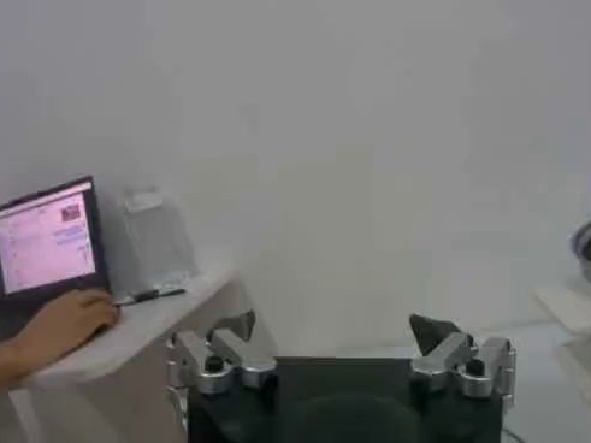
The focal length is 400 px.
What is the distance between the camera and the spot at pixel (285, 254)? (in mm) 773
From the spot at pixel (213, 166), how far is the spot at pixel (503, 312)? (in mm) 593
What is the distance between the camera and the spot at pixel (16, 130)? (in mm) 927
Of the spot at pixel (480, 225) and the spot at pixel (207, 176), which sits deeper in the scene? spot at pixel (207, 176)
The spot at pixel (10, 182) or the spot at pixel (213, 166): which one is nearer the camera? spot at pixel (213, 166)
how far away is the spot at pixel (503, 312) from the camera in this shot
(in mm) 661
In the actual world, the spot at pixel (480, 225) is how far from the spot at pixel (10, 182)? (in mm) 1034
